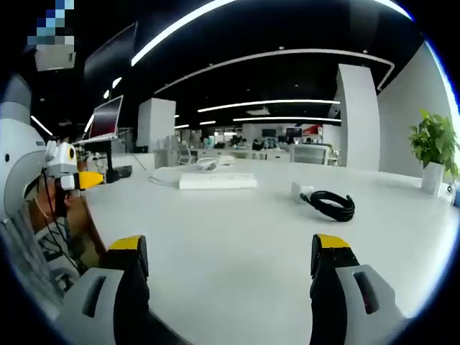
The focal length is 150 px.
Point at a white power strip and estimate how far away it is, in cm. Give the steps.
Position in the image: (213, 180)
Endpoints: (180, 181), (256, 181)
Size in the image = 256 − 180 = 76 px
True size ≈ 20.5 cm
Depth = focal length × true size ÷ size in the image = 150 × 20.5 ÷ 76 = 40.5 cm
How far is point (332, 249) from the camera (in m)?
0.081
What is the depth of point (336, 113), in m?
4.243
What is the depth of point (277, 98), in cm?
441.4
